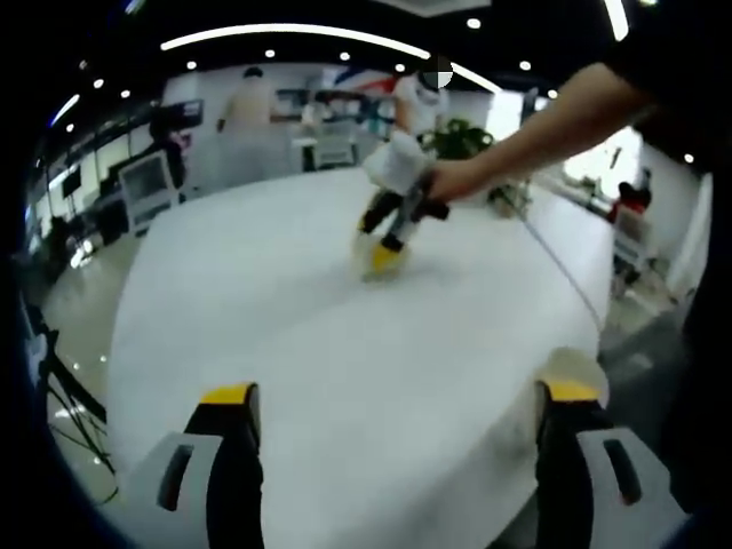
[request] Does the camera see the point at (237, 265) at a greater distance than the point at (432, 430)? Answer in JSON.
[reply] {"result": true}
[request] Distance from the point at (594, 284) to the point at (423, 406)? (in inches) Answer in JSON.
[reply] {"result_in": 22.9}
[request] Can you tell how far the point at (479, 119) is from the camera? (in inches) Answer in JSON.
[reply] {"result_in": 181.9}
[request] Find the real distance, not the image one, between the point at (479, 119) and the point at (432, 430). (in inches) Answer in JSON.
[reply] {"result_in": 249.1}
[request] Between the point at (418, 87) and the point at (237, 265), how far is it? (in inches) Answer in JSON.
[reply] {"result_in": 57.3}
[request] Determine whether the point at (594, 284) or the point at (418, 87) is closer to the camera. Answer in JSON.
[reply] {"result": "point at (594, 284)"}
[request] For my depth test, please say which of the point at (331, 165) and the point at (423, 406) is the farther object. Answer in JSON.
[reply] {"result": "point at (331, 165)"}
